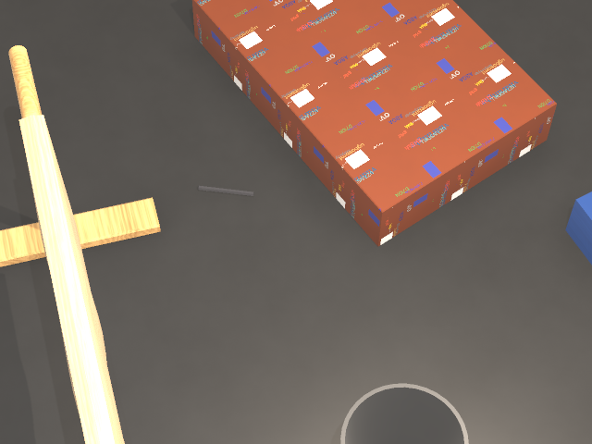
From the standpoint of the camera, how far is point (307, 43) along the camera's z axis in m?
1.231

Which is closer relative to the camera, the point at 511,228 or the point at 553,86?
the point at 511,228

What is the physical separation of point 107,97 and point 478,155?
0.337m

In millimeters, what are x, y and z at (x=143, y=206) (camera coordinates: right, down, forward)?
(-128, -13, 1193)

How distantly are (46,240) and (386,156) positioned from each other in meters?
0.369

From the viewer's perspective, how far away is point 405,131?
1183 mm

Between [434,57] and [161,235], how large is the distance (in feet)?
0.920

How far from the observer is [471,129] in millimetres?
1185

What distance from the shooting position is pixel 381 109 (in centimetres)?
119.5

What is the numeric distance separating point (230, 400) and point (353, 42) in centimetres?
33.5

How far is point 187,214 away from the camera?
1203mm

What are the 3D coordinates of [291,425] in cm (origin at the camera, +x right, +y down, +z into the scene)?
(-0.3, 15.9, 110.3)

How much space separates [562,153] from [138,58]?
391 mm

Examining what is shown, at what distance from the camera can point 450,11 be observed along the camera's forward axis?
125.1 cm

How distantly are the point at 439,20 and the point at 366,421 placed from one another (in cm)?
40.1

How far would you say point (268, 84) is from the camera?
1.208 m

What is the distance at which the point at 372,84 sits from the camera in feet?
3.964

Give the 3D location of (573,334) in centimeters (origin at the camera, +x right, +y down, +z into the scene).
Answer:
(22.5, 9.1, 114.8)

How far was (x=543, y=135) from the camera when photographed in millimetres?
1235

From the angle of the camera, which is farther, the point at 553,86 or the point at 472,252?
the point at 553,86
